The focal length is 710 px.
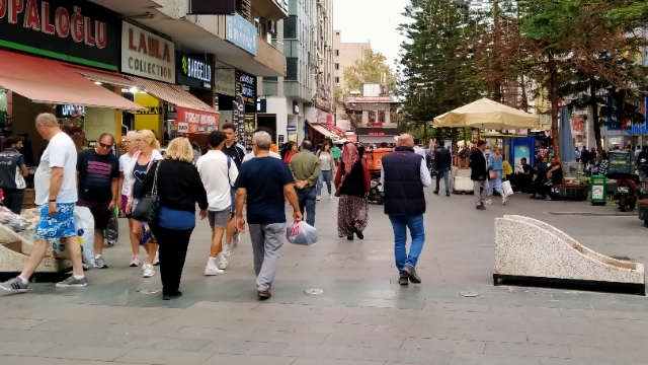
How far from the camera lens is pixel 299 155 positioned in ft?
39.1

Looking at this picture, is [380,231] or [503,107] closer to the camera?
[380,231]

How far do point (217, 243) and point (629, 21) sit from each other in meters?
9.96

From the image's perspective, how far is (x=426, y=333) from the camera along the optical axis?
234 inches

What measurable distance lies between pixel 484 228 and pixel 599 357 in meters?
8.49

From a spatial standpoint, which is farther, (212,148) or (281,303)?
(212,148)

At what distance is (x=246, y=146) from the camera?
30938mm

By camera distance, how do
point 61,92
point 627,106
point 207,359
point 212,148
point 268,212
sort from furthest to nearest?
point 627,106 → point 61,92 → point 212,148 → point 268,212 → point 207,359

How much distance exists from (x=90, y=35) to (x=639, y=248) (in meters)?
11.7

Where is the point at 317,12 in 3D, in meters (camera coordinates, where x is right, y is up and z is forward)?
(-0.59, 15.21, 63.56)

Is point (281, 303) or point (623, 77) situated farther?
point (623, 77)

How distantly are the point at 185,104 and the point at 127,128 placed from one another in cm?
187

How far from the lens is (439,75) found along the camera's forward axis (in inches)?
1709

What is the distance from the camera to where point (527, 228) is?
25.4 ft

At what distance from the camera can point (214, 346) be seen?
557 centimetres

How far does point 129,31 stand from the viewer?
56.9 ft

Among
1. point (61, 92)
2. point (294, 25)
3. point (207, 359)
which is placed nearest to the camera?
point (207, 359)

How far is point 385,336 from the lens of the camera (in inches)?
231

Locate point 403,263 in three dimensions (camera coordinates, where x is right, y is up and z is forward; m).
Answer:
(0.92, -0.94, 8.24)

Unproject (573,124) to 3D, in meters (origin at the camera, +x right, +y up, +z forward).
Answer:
(22.65, 5.28, 64.31)

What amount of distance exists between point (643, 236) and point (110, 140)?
29.7 feet

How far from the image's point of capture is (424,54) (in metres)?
43.6

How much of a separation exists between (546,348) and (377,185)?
583 inches
